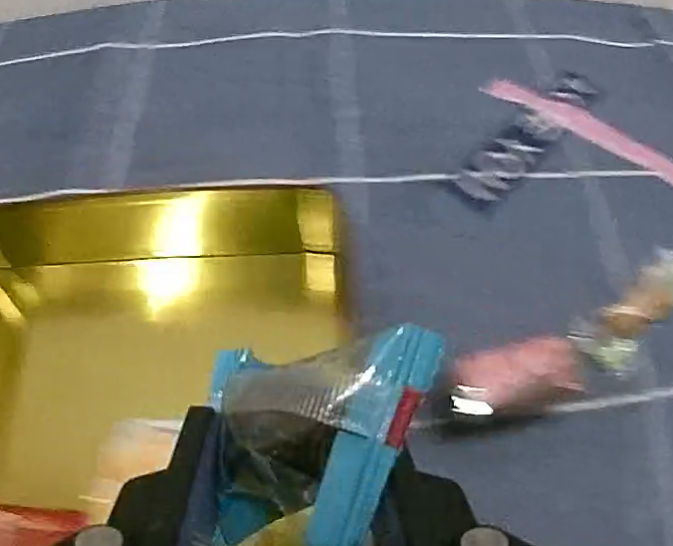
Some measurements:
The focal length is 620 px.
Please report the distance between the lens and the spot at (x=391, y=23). 37.8 cm.
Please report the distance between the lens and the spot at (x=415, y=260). 27.9 cm.
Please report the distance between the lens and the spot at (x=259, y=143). 31.9 cm.
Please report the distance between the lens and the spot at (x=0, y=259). 25.8 cm.
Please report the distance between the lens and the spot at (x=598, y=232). 28.9 cm.
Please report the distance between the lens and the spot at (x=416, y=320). 26.3 cm.
